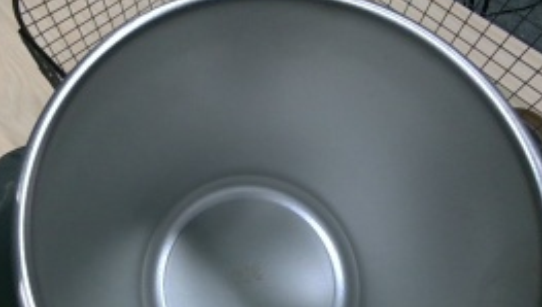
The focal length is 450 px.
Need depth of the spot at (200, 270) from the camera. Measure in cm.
10.2 cm
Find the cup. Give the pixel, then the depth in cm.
(289, 200), 11.1 cm
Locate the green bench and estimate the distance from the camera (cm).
not in view
